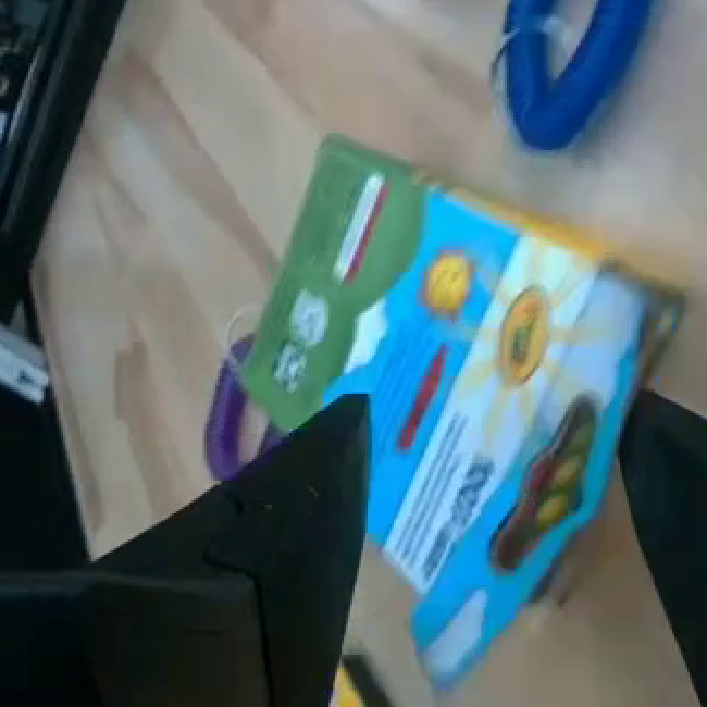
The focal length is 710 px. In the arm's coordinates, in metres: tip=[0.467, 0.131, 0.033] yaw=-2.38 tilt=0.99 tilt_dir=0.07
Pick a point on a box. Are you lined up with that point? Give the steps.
Box: at (453, 312)
Where the gripper would land if it went straight down: (554, 435)
Gap right in the picture ≈ -0.024 m
Gap up in the picture ≈ 0.024 m
Picture right, in the arm's axes = (cos(yaw), sin(yaw)) = (cos(-2.38), sin(-2.38)) = (-0.724, -0.690)
Picture up, in the arm's axes = (-sin(yaw), cos(yaw)) = (0.690, -0.724)
Move = gap right × picture right + gap up × picture up = -0.024 × (-0.724, -0.690) + 0.024 × (0.690, -0.724) = (0.034, -0.001) m
Goal = tip + move = (0.467, 0.131) + (0.034, -0.001) = (0.501, 0.130) m
Distance to move = √(0.034² + (-0.001)²) = 0.034 m
Lined up (within 0.02 m)? 0.034 ≥ 0.02, so no
